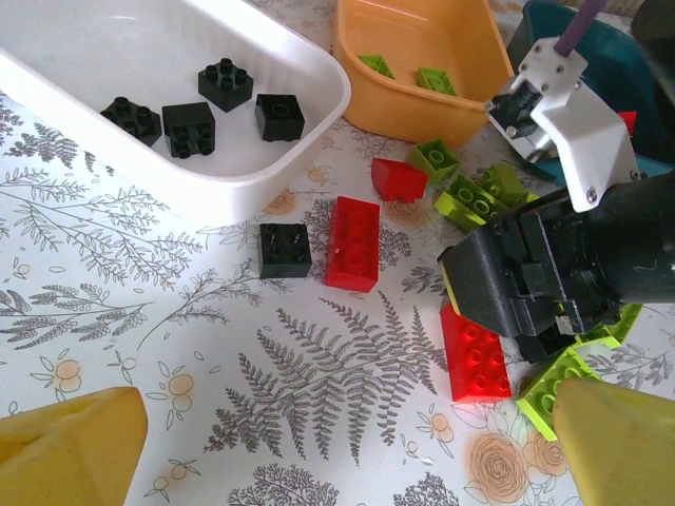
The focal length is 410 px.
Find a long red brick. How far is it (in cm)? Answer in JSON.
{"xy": [353, 242], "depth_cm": 27.9}
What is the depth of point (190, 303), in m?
0.25
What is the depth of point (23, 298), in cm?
22.6
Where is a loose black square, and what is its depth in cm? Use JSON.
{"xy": [284, 250], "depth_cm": 26.2}
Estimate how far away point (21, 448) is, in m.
0.07
